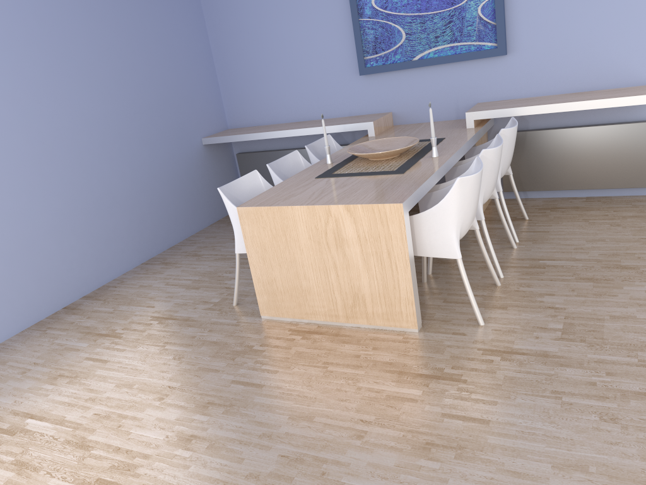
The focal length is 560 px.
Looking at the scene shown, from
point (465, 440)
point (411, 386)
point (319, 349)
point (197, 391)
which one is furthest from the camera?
point (319, 349)

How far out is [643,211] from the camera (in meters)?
4.06

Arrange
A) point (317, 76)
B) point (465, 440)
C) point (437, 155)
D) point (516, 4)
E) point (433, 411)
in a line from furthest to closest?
point (317, 76), point (516, 4), point (437, 155), point (433, 411), point (465, 440)

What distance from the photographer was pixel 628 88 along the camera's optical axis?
4110 mm

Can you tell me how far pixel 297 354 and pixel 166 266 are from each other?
2.09 m

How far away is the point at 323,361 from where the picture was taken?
2.85 m

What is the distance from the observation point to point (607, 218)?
159 inches

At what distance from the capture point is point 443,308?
3.17 m

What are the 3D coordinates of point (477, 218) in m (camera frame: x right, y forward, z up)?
(0.93, 3.37, 0.14)

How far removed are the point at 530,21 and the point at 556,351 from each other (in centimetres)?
280

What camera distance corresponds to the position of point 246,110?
5.70 meters

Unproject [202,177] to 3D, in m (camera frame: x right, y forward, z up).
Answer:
(-1.19, 5.52, 0.64)

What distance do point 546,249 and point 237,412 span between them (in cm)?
231

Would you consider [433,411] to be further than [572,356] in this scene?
No

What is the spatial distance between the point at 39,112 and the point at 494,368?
347 centimetres

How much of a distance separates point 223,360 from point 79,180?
83.5 inches

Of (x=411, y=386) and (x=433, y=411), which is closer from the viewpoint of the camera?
(x=433, y=411)

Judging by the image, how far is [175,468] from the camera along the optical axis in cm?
227

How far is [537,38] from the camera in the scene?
14.1 feet

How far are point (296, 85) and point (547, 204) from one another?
2.53 m

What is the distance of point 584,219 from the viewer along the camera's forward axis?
13.4 ft

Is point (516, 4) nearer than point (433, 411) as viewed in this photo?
No

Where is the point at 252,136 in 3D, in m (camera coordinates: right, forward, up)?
(-0.66, 5.23, 0.99)
